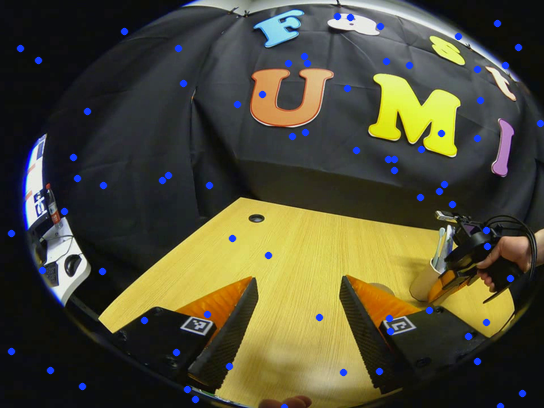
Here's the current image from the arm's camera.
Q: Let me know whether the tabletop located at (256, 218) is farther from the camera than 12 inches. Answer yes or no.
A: yes
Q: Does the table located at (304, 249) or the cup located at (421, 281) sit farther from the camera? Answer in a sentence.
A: Between the table located at (304, 249) and the cup located at (421, 281), the one lying at greater depth is the table.
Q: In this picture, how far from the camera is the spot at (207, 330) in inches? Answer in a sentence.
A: In this image, the depth of the spot at (207, 330) is roughly 2.5 inches.
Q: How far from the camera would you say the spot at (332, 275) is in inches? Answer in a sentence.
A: The spot at (332, 275) lies at roughly 15.9 inches from the camera.
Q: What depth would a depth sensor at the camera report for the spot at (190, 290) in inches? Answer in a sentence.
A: The estimated depth of the spot at (190, 290) from the camera is 13.0 inches.
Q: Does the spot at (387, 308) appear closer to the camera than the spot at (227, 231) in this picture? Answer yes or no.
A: yes
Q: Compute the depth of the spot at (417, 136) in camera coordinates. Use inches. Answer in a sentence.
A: By my estimate, the spot at (417, 136) is 18.2 inches from the camera.
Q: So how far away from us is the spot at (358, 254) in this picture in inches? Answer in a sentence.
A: The depth of the spot at (358, 254) is 19.0 inches.
